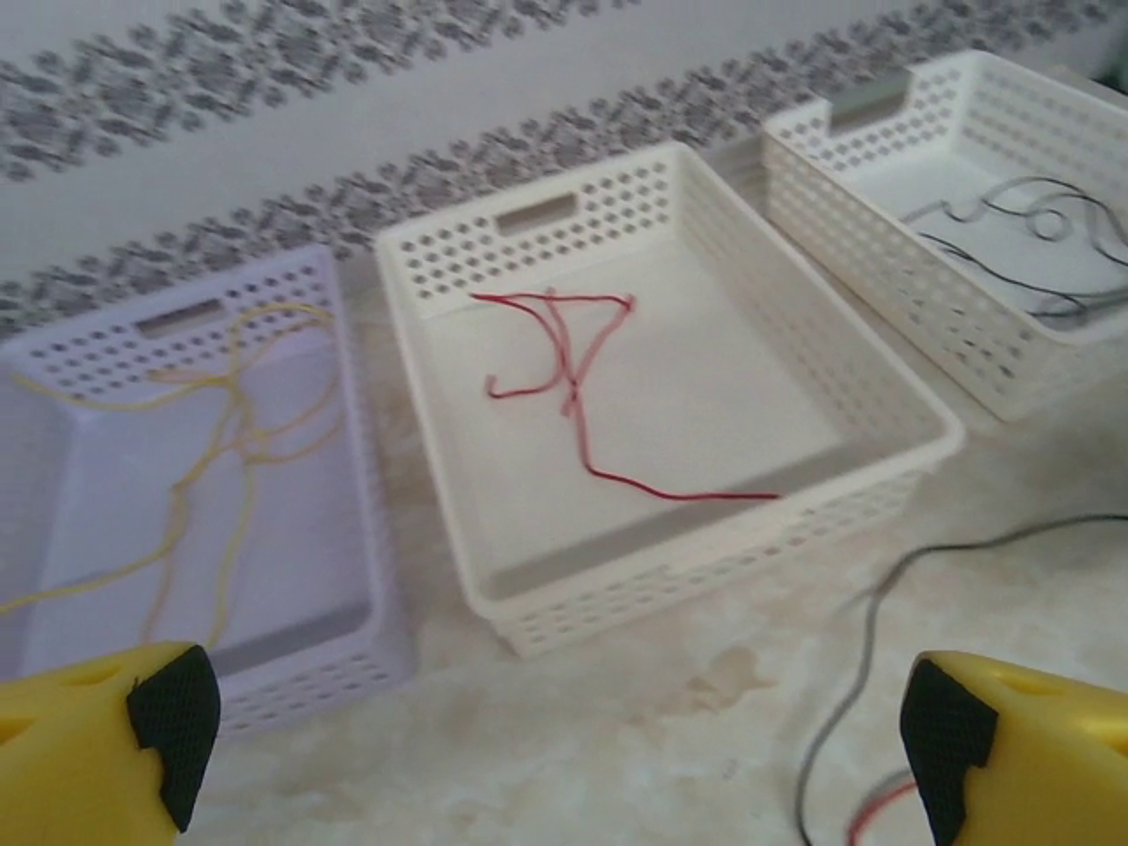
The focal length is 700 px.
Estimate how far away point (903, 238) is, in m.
0.435
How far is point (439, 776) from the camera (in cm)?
34.5
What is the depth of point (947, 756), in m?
0.085
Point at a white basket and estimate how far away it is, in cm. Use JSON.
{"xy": [742, 379], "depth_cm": 47.8}
